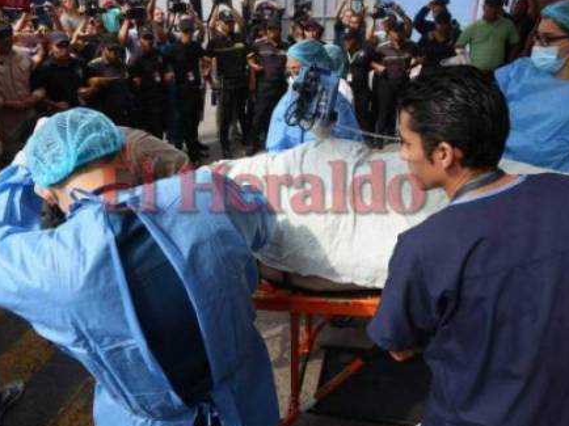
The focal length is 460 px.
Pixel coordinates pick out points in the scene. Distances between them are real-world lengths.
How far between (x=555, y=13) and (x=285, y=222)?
5.35ft

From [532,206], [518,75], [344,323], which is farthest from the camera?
[344,323]

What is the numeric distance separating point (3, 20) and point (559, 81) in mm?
4670

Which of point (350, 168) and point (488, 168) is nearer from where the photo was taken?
point (488, 168)

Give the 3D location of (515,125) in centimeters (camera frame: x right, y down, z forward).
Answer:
(118, -45, 238)

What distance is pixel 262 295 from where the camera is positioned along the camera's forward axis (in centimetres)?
195

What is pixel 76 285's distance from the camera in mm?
1052

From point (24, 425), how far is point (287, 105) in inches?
89.1

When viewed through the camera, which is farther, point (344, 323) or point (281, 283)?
point (344, 323)

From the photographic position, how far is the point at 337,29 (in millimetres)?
7195

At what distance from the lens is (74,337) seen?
3.74 feet

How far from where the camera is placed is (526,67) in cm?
240

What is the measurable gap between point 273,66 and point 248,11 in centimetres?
540

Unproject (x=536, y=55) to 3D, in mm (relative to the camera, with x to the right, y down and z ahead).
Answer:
(1268, -795, 2327)

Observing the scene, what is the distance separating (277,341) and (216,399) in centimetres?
162

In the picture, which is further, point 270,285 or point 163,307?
point 270,285

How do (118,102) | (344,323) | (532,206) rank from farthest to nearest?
(118,102) > (344,323) > (532,206)

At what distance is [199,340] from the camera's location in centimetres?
125

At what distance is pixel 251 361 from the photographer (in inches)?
60.3

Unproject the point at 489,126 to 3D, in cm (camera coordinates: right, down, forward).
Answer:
(46, -20, 105)

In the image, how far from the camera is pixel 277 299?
192 cm

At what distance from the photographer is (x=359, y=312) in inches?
75.0

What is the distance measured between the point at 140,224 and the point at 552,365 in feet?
3.32
